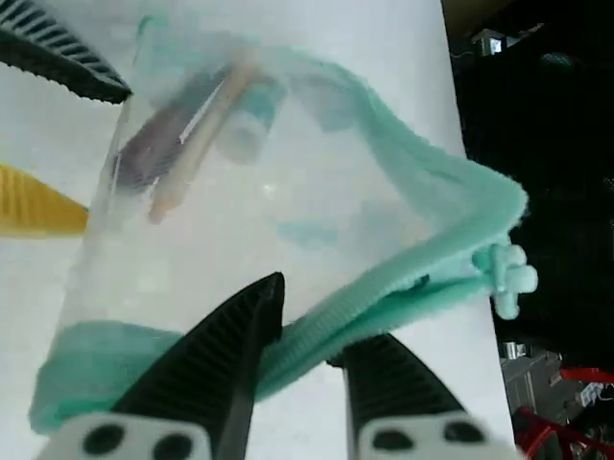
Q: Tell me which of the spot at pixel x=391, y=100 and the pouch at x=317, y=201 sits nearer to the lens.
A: The nearer one is the pouch at x=317, y=201.
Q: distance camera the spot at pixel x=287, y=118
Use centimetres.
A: It's roughly 32.8 centimetres from the lens.
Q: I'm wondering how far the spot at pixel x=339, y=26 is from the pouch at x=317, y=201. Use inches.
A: I get 6.2 inches.
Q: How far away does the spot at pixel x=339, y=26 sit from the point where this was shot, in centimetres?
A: I'd estimate 37.1 centimetres.
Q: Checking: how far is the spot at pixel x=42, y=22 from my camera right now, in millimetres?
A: Maybe 148 millimetres.
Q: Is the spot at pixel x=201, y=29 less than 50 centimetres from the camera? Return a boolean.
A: true
